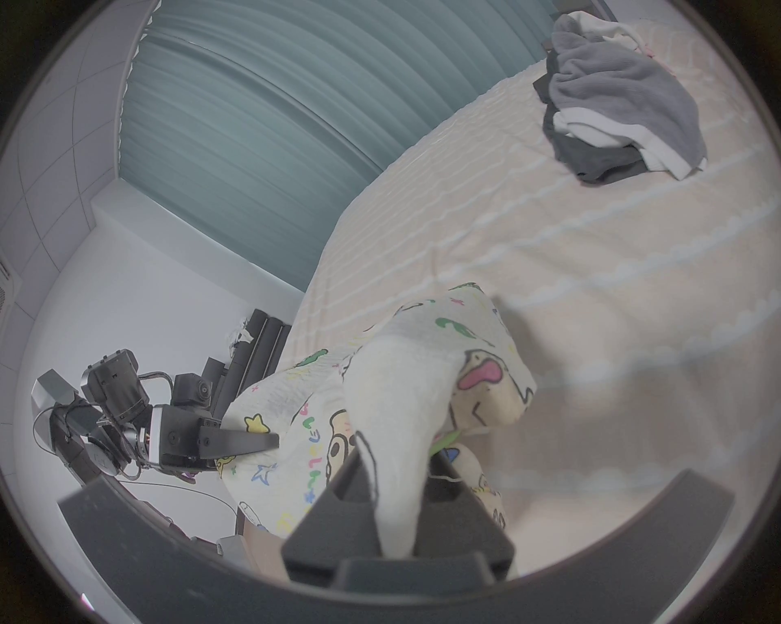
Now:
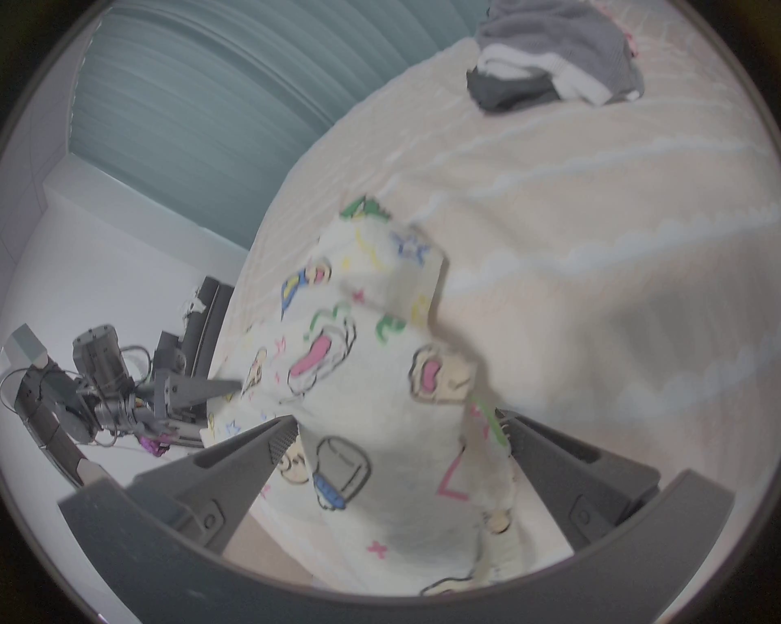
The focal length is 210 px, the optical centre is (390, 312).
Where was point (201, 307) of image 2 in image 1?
[249, 338]
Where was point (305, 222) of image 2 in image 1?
[383, 276]
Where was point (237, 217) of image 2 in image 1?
[288, 255]
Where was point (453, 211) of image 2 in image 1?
[581, 297]
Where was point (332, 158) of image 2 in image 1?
[398, 208]
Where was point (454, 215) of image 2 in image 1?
[584, 302]
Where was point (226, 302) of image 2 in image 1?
[275, 338]
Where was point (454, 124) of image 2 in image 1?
[551, 191]
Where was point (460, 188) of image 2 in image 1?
[583, 271]
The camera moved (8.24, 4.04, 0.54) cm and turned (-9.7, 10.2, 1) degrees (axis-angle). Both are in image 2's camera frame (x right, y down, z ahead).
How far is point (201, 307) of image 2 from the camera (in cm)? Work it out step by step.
Match in image 1: (249, 338)
Lens distortion: too large to triangulate
Depth by eye ≈ 155.6 cm
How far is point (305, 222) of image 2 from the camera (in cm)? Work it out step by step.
Match in image 1: (383, 276)
Lens distortion: too large to triangulate
Depth by eye ≈ 38.6 cm
